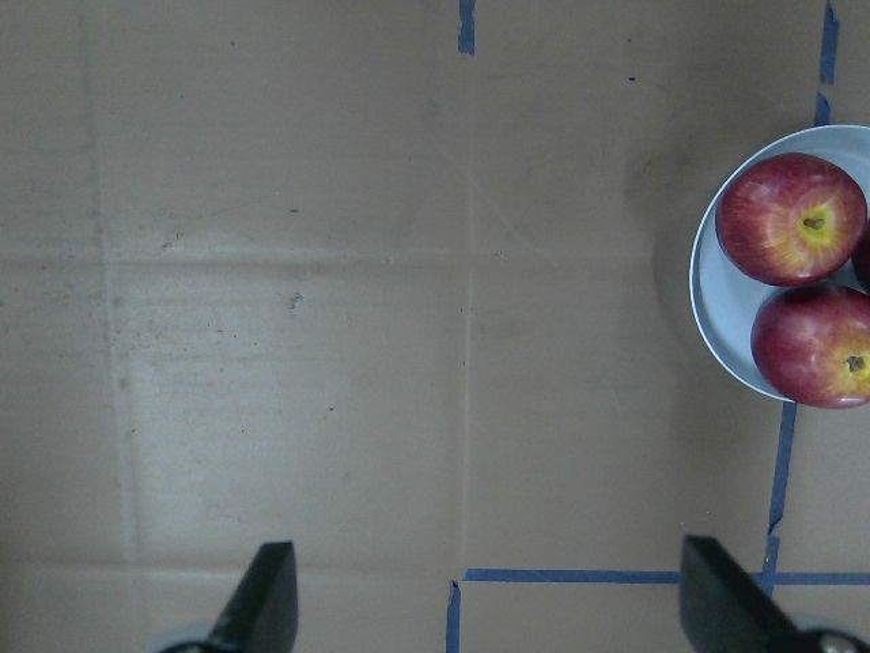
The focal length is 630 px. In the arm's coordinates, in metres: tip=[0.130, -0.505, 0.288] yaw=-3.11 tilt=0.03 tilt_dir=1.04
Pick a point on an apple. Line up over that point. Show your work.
Apple: at (793, 214)
Going straight down, the gripper lands at: (463, 361)
Offset right in the picture: about 0.187 m
Offset up in the picture: about 0.094 m
Picture right, in the arm's axes = (cos(yaw), sin(yaw)) = (cos(-3.11), sin(-3.11)) = (-1.000, -0.032)
Picture up, in the arm's axes = (-sin(yaw), cos(yaw)) = (0.032, -1.000)
Move = offset right * picture right + offset up * picture up = 0.187 * (-1.000, -0.032) + 0.094 * (0.032, -1.000) = (-0.184, -0.100) m
Goal = tip + move = (0.130, -0.505) + (-0.184, -0.100) = (-0.054, -0.605) m
Distance to move = sqrt((-0.184)^2 + (-0.100)^2) = 0.209 m
Already lined up (within 0.02 m)? 0.209 >= 0.02, so no
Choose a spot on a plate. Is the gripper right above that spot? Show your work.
Plate: at (729, 298)
Going straight down, the gripper lands at: (463, 361)
Offset right in the picture: about 0.181 m
Offset up in the picture: about 0.041 m
Picture right, in the arm's axes = (cos(yaw), sin(yaw)) = (cos(-3.11), sin(-3.11)) = (-1.000, -0.032)
Picture up, in the arm's axes = (-sin(yaw), cos(yaw)) = (0.032, -1.000)
Move = offset right * picture right + offset up * picture up = 0.181 * (-1.000, -0.032) + 0.041 * (0.032, -1.000) = (-0.180, -0.047) m
Goal = tip + move = (0.130, -0.505) + (-0.180, -0.047) = (-0.050, -0.552) m
Distance to move = sqrt((-0.180)^2 + (-0.047)^2) = 0.186 m
Lined up (within 0.02 m)? 0.186 >= 0.02, so no
